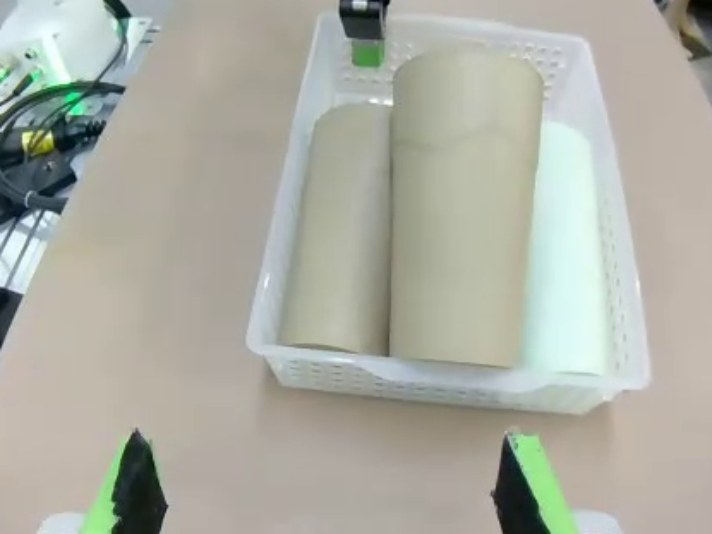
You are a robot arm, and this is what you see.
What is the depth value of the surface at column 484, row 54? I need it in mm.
around 298 millimeters
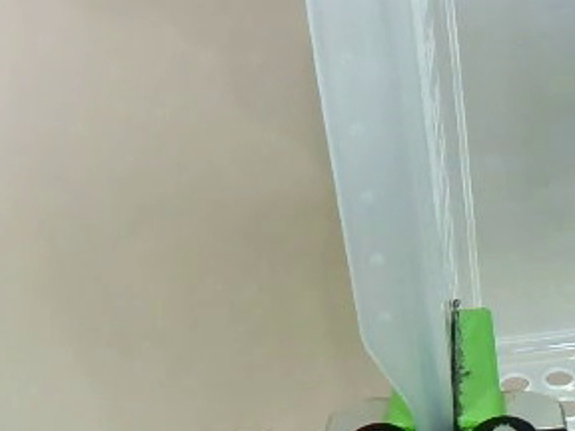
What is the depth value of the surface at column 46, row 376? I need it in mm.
around 285 millimeters
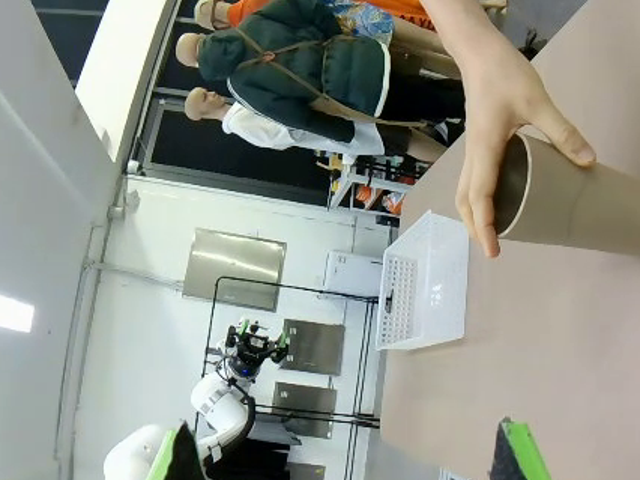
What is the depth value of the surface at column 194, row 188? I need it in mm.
around 4566 millimeters
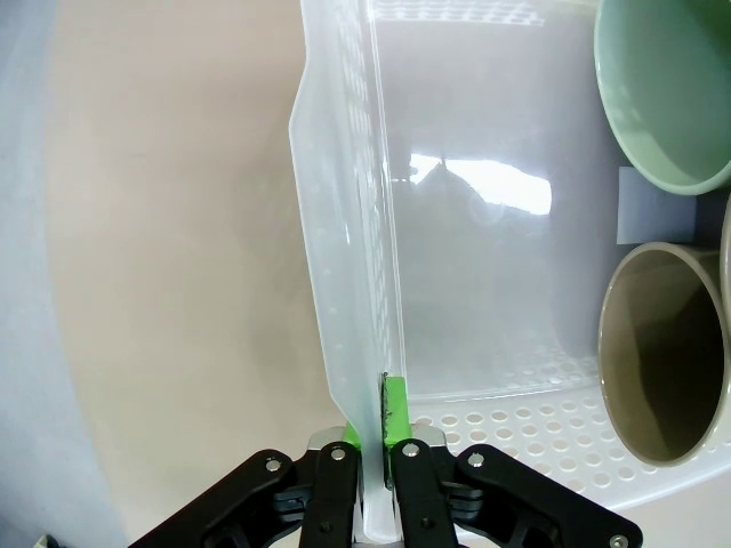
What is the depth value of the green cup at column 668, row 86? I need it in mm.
around 129 millimeters
